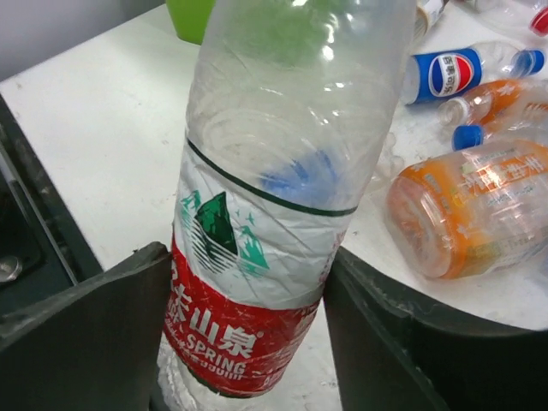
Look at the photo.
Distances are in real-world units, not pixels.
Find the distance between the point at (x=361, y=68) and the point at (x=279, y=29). 0.024 m
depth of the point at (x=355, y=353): 0.103 m
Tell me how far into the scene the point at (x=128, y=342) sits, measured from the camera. 0.096 m
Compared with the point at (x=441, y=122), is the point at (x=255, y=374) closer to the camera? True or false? True
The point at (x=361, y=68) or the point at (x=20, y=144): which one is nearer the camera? The point at (x=361, y=68)
